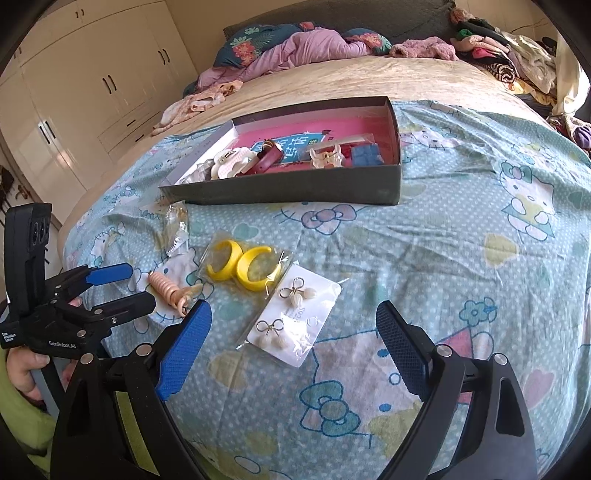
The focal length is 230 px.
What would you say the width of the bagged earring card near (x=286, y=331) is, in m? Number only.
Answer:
0.040
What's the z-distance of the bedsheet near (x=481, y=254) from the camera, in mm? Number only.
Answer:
127
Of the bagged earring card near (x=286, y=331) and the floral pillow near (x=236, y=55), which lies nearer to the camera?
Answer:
bagged earring card
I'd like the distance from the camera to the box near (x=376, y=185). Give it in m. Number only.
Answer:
0.179
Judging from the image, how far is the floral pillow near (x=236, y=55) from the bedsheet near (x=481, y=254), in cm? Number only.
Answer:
155.3
